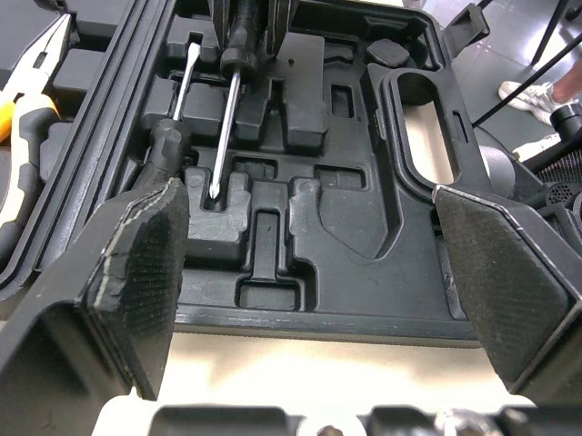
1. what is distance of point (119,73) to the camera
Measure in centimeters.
18.5 centimeters.
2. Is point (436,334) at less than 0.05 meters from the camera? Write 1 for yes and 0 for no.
0
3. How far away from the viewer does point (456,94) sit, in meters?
0.210 meters.
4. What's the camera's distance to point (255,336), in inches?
5.2 inches.
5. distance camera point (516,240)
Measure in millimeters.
67 millimeters.
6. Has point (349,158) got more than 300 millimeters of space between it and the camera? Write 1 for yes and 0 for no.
0
